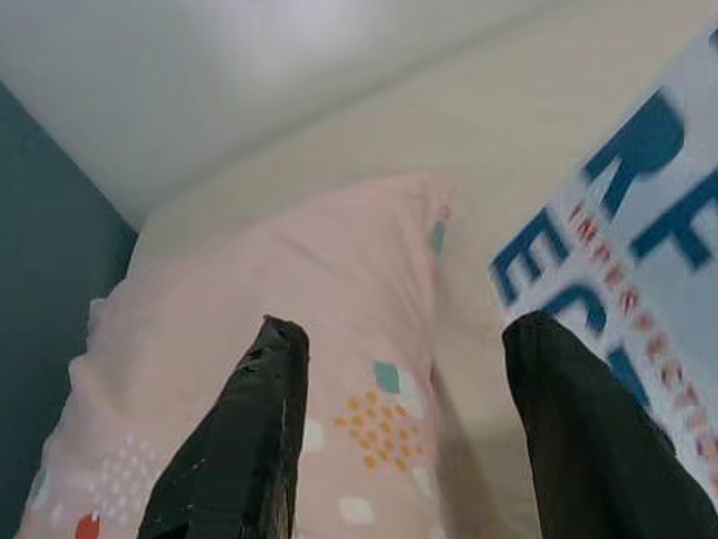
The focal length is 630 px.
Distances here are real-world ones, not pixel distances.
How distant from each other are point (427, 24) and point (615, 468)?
2.900ft

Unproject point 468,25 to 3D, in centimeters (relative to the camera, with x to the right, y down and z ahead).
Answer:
(15.0, -33.6, 88.4)

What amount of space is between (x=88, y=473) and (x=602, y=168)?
36.8cm

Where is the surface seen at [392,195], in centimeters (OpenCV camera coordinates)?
(3.0, -6.7, 58.6)

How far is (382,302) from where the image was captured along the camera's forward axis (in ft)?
1.57

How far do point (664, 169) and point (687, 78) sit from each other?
0.03 meters

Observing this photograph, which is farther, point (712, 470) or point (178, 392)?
point (178, 392)

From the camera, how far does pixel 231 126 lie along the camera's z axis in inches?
36.25

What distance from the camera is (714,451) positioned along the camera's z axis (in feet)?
0.70

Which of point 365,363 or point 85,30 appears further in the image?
point 85,30

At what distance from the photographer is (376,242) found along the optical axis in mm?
530

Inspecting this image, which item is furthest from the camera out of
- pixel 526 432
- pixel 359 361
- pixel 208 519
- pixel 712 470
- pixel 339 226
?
pixel 339 226

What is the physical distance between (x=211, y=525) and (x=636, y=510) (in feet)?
0.15

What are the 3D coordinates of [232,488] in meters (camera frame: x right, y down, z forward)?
(-0.014, 0.024, 0.067)

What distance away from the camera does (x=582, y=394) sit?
81mm

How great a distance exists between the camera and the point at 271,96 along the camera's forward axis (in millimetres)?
905

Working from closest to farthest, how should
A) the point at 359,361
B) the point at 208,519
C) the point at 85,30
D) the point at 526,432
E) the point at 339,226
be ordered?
the point at 208,519
the point at 526,432
the point at 359,361
the point at 339,226
the point at 85,30

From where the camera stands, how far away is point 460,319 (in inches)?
22.33

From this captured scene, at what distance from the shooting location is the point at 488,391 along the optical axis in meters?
0.51

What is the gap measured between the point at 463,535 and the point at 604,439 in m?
0.40

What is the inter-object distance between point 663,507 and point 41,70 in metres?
0.95

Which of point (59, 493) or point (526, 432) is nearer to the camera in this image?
point (526, 432)

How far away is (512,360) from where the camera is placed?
0.10 meters
